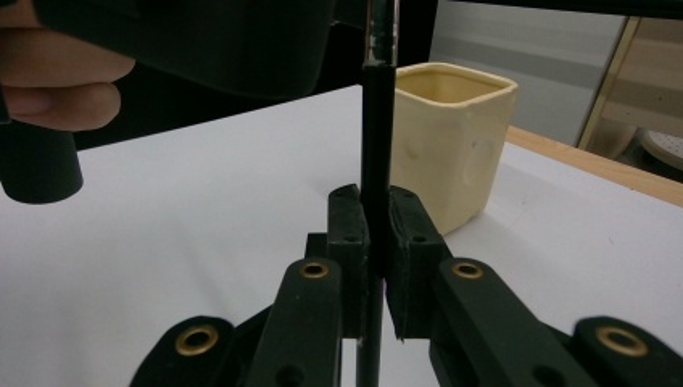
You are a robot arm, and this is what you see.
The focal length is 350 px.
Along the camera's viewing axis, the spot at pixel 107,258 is 25.6cm out.
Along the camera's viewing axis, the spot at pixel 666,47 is 103.5cm out.
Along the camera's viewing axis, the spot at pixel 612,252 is 25.5cm out.
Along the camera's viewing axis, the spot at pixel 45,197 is 14.6cm out.
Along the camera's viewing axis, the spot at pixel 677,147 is 146.7cm out.
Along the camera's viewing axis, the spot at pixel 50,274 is 24.3cm out.
